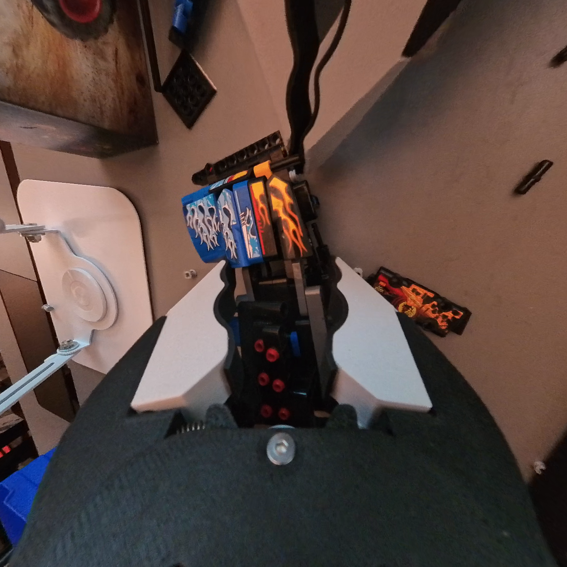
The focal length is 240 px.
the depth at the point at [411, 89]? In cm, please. 12.6
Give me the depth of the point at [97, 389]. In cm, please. 6.5
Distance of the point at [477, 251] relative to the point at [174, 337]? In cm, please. 16.5
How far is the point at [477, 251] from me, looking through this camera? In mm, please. 139
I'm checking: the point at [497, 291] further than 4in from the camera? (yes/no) yes
